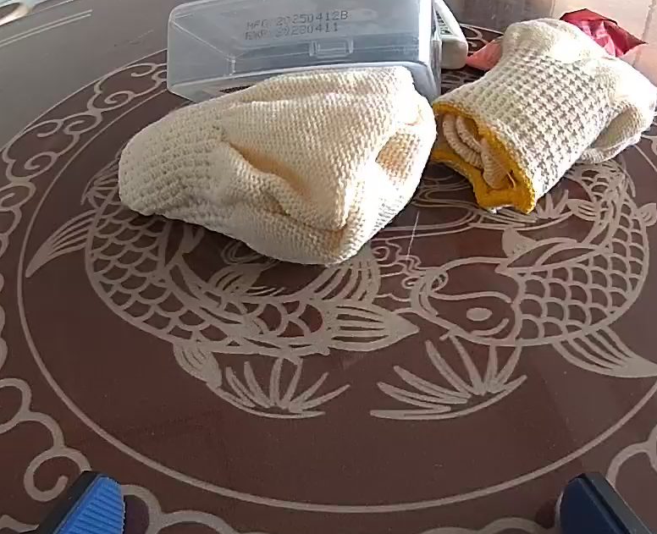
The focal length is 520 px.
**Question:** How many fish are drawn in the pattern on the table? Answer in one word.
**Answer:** Two

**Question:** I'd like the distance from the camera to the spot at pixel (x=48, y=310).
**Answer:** 148 mm.

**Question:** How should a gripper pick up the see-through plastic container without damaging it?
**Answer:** Grip it gently by its sides so that the thin plastic doesn't crack or bend.

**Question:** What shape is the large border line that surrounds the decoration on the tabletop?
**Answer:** It is a circle.

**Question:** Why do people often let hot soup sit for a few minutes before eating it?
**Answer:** They let it cool so that it doesn't burn their mouth.

